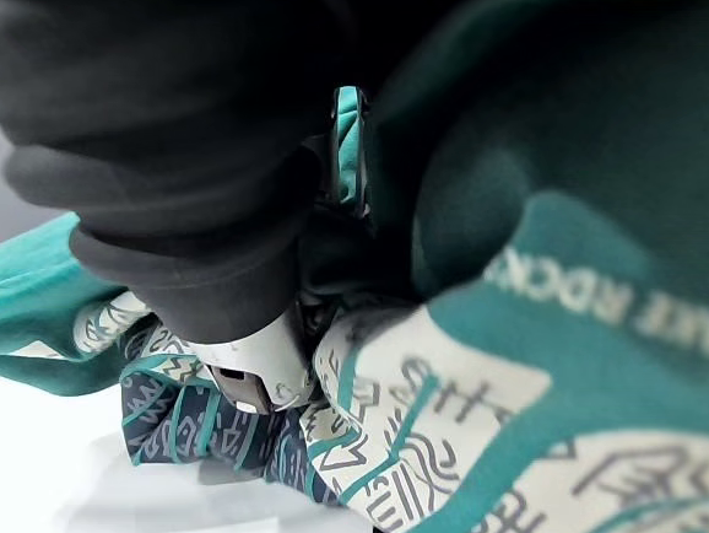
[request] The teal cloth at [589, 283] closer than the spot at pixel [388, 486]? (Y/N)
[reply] Y
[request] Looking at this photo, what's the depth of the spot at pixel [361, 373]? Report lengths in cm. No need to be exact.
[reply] 7 cm
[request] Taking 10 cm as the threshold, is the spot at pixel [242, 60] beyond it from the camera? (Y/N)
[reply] N
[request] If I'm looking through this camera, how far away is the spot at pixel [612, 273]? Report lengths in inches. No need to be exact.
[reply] 2 in
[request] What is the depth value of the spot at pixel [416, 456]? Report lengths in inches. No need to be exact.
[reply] 3 in
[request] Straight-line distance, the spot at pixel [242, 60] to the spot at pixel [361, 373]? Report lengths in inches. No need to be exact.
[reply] 2 in
